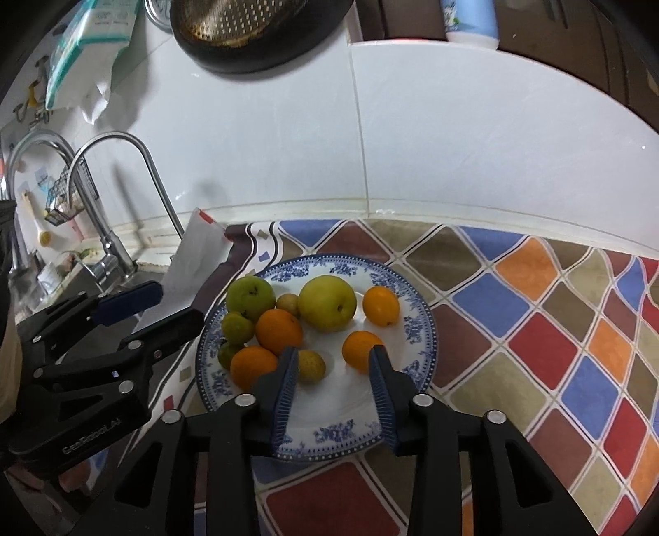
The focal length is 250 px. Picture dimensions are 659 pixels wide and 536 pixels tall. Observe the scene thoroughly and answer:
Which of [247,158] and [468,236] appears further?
[247,158]

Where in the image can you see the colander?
(251,20)

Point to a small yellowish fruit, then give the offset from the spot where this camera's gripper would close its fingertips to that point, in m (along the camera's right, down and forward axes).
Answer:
(311, 366), offset (-0.017, 0.026, 0.054)

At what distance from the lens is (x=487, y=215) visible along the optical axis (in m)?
0.248

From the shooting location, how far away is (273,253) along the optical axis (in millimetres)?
332

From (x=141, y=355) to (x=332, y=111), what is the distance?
0.874ft

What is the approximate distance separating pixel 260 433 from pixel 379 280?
0.207 m

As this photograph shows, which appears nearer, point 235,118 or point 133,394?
point 133,394

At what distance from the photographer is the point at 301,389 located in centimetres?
18.7

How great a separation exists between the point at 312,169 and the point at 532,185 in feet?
0.856

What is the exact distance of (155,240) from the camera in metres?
0.436

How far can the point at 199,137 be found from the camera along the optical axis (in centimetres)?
27.5

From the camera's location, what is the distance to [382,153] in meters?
0.244

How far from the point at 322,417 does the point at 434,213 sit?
0.780 ft

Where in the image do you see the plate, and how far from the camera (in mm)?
[329, 432], 153 mm

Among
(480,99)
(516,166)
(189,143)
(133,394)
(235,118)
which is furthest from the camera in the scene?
(189,143)

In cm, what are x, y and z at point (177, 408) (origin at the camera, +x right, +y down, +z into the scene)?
(-14.4, 11.5, 18.2)

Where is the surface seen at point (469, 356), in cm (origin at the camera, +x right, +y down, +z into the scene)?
(11.4, 6.1, 18.5)

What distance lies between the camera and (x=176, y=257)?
10.47 inches

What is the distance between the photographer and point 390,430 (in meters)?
0.067
